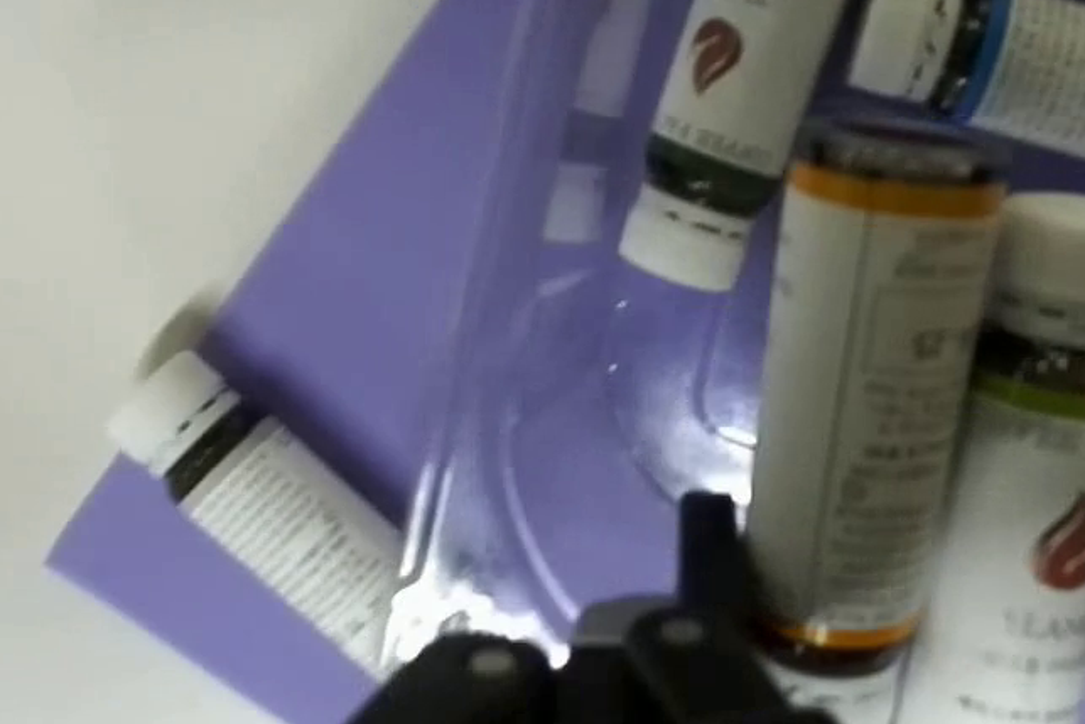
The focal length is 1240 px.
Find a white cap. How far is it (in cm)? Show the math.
Pixel: (687, 242)
Endpoints: (626, 224), (743, 260)
Apparent size = sqrt((743 - 626)**2 + (260 - 224)**2) = 122 px
Physical size ~ 2.1 cm
Distance from the camera = focal length * physical size / apparent size = 1240 * 2.1 / 122 = 21.3 cm
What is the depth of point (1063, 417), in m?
0.140
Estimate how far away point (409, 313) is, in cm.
24.0
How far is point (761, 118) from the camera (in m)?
0.202
